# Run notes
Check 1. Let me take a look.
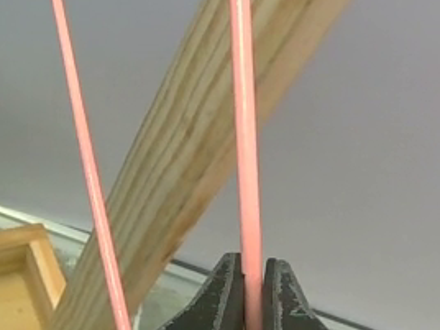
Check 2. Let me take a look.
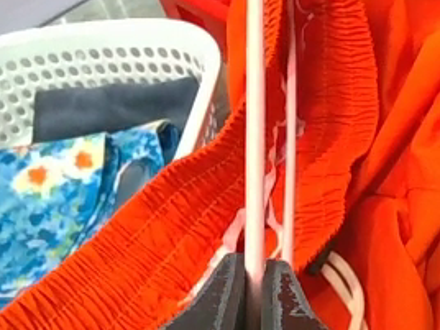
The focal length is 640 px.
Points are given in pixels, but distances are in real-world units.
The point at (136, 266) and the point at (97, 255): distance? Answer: roughly 2.0 centimeters
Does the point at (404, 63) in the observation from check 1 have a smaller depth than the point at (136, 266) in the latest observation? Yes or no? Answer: no
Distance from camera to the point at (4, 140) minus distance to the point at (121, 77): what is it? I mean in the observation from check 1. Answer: roughly 7.1 centimeters
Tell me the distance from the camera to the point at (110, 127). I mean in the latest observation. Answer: roughly 49.2 centimeters
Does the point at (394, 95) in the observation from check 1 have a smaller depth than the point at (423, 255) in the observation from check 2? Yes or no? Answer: no
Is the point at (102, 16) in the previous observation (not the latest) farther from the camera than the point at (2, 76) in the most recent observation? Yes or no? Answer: no
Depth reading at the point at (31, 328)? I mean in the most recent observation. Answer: roughly 24.7 centimeters
